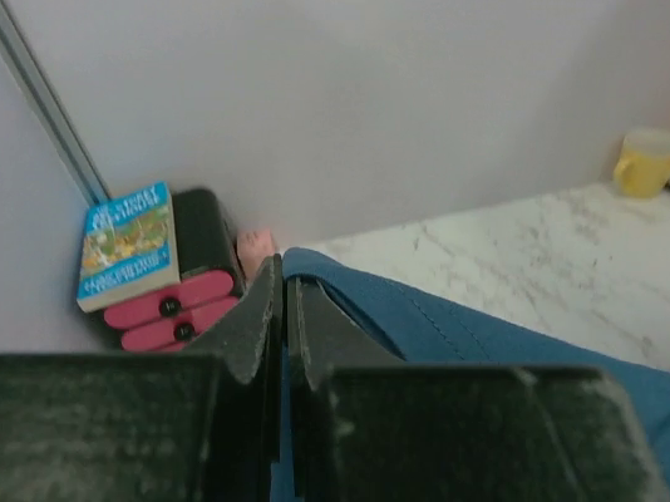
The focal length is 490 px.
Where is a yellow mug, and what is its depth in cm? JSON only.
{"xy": [651, 151], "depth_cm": 83.2}
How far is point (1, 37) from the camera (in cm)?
60.8
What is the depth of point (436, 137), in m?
0.80
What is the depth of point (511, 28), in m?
0.70
